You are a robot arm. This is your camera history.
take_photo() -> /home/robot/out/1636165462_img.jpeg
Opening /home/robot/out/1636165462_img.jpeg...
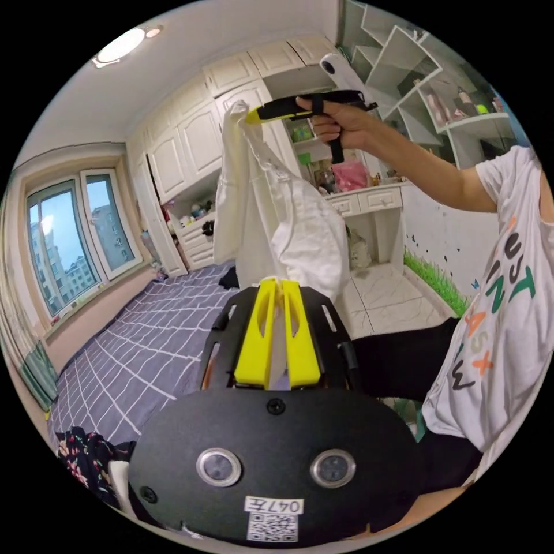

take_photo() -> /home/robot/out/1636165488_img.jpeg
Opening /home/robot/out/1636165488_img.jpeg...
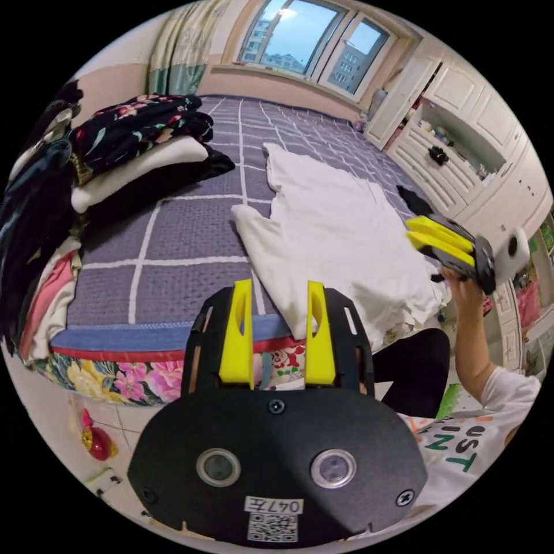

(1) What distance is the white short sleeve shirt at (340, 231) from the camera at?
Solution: 49 centimetres
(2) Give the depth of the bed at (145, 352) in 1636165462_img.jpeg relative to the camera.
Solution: 85 centimetres
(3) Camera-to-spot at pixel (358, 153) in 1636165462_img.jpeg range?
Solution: 170 centimetres
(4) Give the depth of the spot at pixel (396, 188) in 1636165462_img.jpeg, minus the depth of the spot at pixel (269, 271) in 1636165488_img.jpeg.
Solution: 100 centimetres
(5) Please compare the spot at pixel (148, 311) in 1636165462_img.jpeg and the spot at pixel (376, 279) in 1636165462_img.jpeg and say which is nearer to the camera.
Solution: the spot at pixel (148, 311) in 1636165462_img.jpeg
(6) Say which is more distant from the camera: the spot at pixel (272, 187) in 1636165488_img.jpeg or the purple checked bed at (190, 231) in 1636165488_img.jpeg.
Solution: the spot at pixel (272, 187) in 1636165488_img.jpeg
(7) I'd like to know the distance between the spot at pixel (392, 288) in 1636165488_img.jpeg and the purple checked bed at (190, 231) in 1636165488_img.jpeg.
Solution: 60 centimetres
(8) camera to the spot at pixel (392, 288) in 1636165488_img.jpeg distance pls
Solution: 45 centimetres
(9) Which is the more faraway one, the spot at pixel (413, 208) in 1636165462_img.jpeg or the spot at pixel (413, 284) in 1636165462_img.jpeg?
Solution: the spot at pixel (413, 284) in 1636165462_img.jpeg
